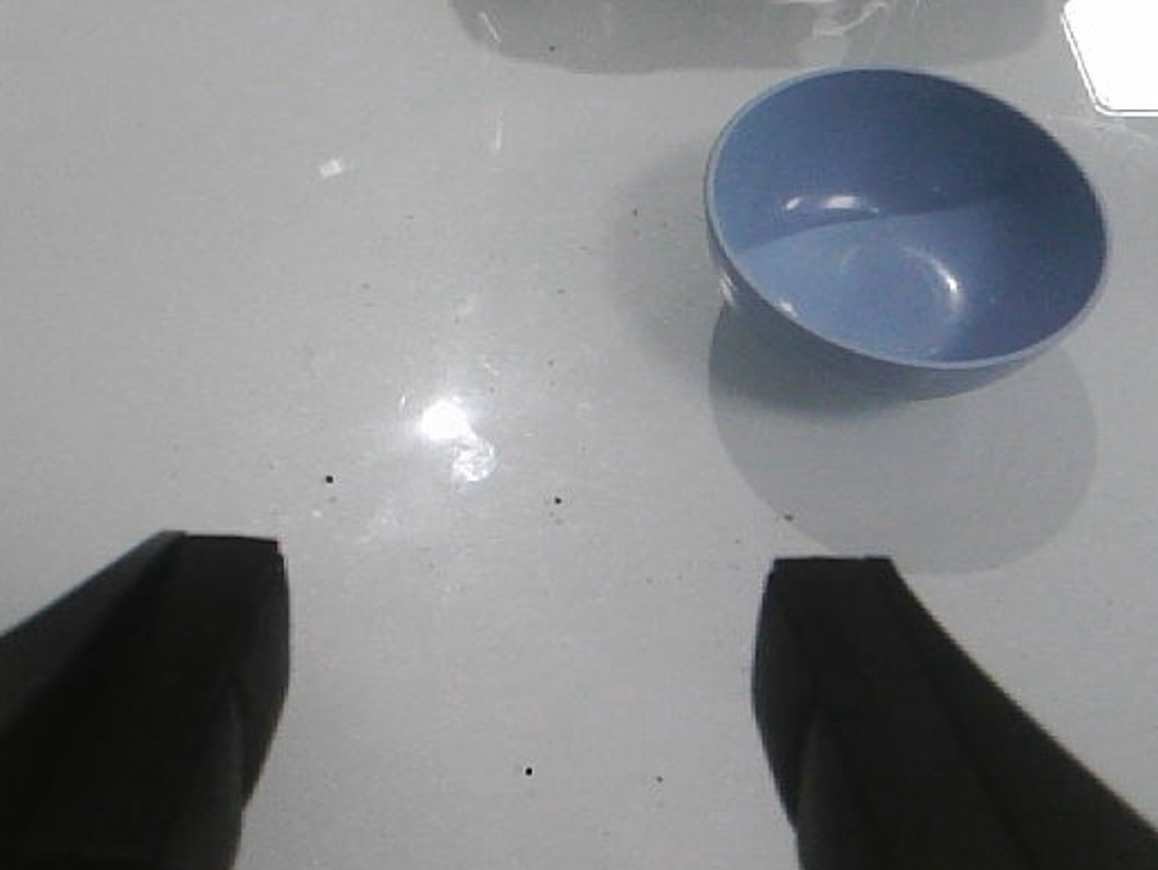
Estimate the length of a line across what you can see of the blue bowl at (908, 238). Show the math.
Actual size ≈ 13.2 cm
Edge pixels: (718, 140), (1093, 299)
Size in pixels = √((1093 − 718)² + (299 − 140)²) = 407 px
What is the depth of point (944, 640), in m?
0.10
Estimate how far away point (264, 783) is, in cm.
31.7
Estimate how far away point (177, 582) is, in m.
0.10
